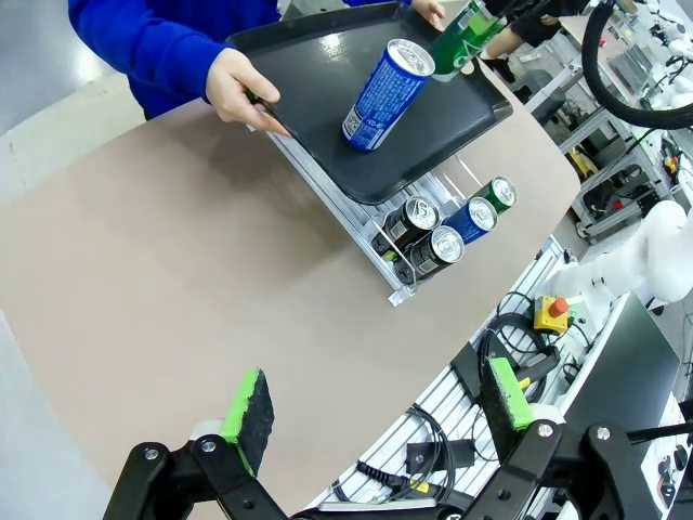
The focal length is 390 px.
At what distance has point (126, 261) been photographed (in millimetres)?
471

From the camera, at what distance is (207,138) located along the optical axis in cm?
57.1

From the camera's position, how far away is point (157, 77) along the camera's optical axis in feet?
1.417

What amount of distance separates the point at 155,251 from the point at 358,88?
0.367 meters

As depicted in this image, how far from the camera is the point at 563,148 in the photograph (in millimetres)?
1797

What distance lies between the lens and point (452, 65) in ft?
1.493

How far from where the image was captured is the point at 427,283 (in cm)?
62.4

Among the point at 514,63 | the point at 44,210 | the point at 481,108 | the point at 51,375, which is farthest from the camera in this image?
the point at 514,63

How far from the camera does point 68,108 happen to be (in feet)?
4.371

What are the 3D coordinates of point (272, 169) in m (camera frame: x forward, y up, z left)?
(0.592, 0.148, 0.114)

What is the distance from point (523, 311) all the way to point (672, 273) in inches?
14.82

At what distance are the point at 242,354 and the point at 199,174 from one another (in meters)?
0.270

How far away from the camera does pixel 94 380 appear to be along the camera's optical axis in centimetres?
40.9

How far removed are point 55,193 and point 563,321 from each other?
3.336 feet

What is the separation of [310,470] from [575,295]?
744 millimetres

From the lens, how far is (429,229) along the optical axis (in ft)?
1.643

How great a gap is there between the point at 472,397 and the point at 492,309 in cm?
21.0

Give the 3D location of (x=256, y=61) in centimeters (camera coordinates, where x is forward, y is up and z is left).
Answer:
(48.4, 28.2, 12.4)

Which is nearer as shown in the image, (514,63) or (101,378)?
(101,378)

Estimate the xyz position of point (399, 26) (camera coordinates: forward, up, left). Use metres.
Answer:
(0.618, 0.432, -0.096)

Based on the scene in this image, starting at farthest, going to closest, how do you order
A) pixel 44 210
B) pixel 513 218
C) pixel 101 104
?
pixel 101 104, pixel 513 218, pixel 44 210

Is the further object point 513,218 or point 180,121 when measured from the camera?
point 513,218

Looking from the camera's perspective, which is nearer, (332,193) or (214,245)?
(214,245)
